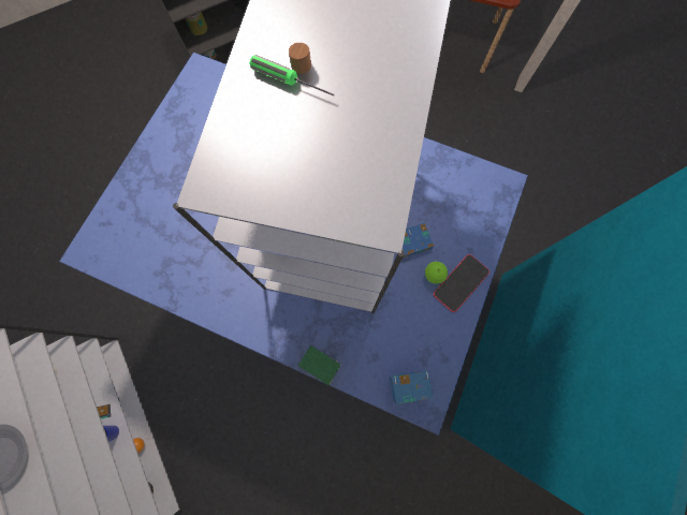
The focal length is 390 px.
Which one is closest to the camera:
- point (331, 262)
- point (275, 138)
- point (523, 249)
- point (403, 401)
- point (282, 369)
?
point (275, 138)

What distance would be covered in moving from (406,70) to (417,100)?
0.053 metres

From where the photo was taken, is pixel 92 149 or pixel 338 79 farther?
pixel 92 149

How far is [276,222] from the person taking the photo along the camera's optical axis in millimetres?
517

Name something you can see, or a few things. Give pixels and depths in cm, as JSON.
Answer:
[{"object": "sponge", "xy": [319, 365], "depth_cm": 99.7}, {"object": "box", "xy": [417, 240], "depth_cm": 109.2}, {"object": "cylinder", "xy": [300, 57], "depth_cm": 55.1}]

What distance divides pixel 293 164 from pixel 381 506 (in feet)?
5.692

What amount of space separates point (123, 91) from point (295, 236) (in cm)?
226.6

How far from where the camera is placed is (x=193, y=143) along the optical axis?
121.2cm

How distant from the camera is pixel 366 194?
20.72 inches

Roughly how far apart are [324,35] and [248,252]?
1.390 feet

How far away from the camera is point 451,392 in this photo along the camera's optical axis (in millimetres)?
1012

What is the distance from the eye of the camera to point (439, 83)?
7.603ft

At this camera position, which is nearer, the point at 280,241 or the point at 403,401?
the point at 280,241

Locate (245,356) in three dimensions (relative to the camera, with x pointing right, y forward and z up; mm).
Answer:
(-479, 1914, -484)

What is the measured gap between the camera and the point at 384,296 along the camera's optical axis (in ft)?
3.542

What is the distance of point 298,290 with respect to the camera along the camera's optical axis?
1.080 metres

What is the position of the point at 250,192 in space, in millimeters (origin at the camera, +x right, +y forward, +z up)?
(-125, 529, 87)

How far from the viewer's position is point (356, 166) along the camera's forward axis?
1.763 ft
